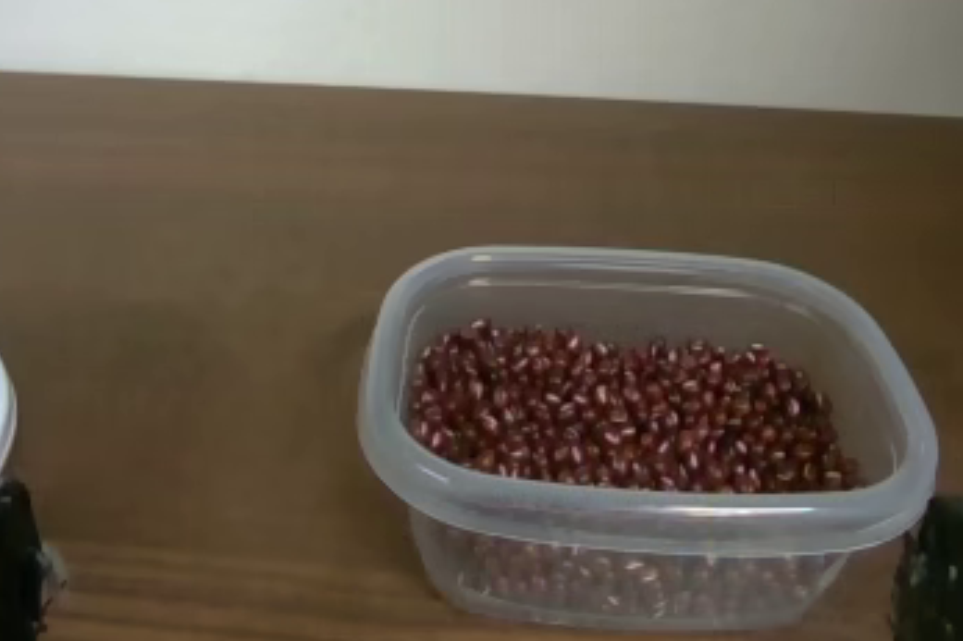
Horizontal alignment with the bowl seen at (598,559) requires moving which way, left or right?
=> Right.
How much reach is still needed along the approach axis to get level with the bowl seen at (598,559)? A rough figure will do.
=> Around 4 in.
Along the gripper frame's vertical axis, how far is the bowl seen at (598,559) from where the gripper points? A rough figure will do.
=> Down 5 in.
